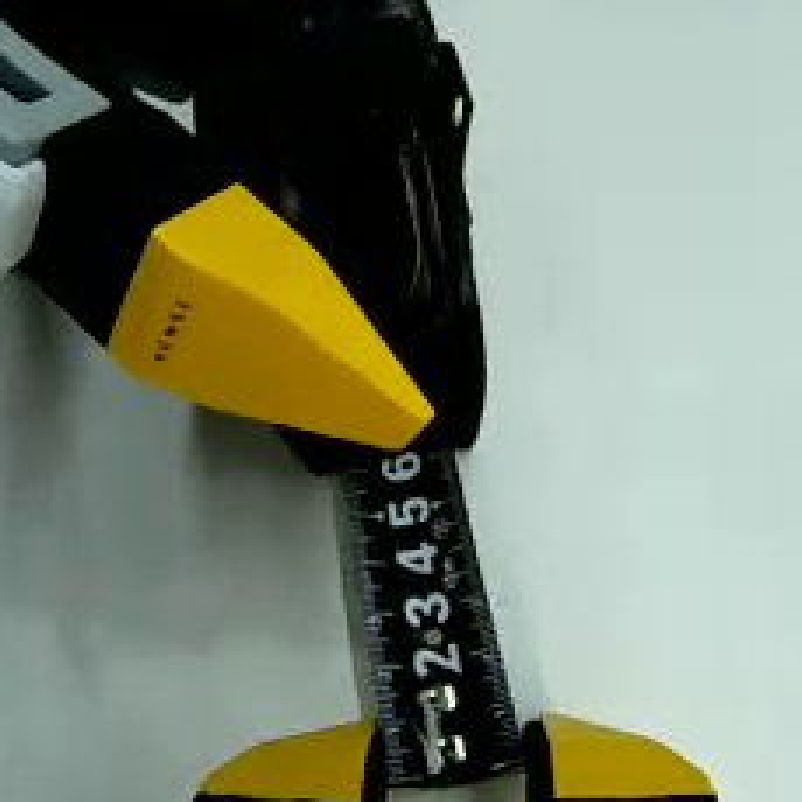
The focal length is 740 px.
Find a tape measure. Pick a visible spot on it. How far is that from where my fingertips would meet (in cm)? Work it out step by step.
Where the fingertips would meet: at (481, 692), depth ≈ 12.5 cm
Tape measure: at (422, 618), depth ≈ 13.4 cm
Forward = object depth - fingertip depth = 13.4 - 12.5 = 0.9 cm
Right of the fingertips ≈ -1.1 cm
Down from the fingertips ≈ -1.2 cm
Straight-line distance = √(forward² + right² + down²) = √(0.9² + (-1.1)² + (-1.2)²) = 1.9 cm
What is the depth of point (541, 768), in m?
0.089
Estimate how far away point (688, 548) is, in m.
0.147
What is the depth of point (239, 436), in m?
0.173
